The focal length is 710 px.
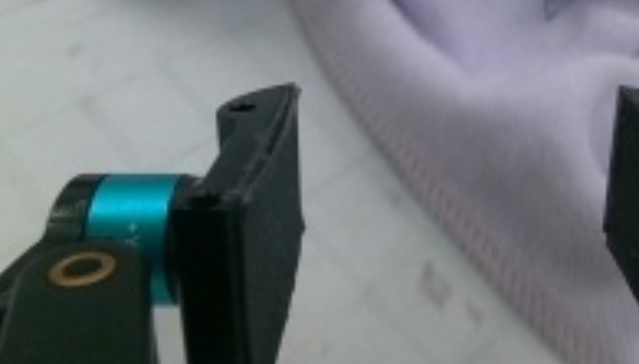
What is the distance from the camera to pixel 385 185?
0.156m

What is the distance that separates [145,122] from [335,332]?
0.060 meters

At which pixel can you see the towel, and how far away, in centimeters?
(607, 24), 16.1 centimeters

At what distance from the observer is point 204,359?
0.259 feet

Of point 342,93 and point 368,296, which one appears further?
point 342,93

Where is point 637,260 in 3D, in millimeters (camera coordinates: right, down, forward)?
(41, 10, 89)

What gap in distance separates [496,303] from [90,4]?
116mm

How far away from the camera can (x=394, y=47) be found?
160mm

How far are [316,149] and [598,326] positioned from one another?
6.9cm

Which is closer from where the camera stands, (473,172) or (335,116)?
(473,172)

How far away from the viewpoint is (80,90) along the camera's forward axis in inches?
6.23

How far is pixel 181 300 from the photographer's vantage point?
7.8 centimetres

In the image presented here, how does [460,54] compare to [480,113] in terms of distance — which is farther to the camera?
[460,54]

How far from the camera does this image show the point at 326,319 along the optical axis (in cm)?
13.8

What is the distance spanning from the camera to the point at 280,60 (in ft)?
0.562

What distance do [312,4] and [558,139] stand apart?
3.12 inches

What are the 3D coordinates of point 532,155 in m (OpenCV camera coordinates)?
(0.039, -0.005, 0.126)

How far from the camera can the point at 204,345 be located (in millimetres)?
79
